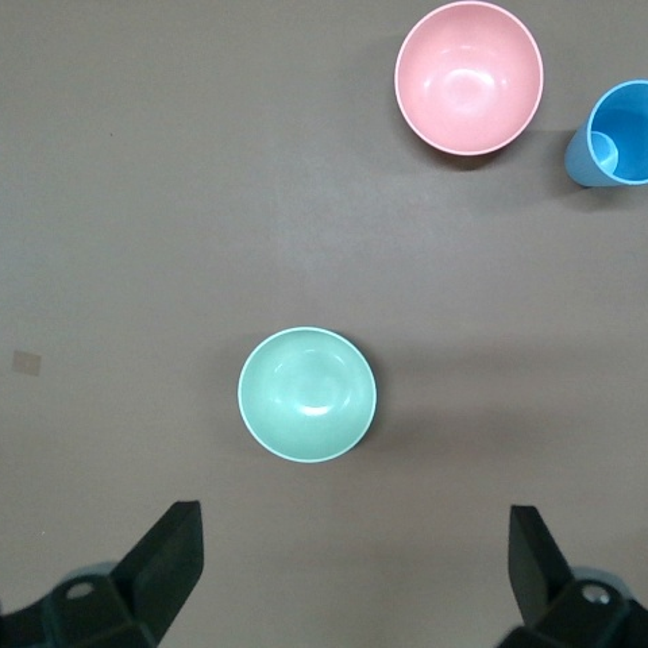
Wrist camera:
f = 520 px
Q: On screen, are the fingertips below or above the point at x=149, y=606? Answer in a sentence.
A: The fingertips appear above the point at x=149, y=606 in the photo.
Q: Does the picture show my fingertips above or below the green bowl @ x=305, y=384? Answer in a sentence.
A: In the picture, the fingertips are below the green bowl @ x=305, y=384.
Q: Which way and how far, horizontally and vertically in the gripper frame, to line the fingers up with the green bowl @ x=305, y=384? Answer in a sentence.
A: In the tool frame, pointing the fingers straight at the green bowl @ x=305, y=384 calls for a shift of 0.081 m left and 0.048 m down.
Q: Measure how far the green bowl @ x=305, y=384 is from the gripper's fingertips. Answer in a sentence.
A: The green bowl @ x=305, y=384 lies roughly 0.404 m from the fingertips.
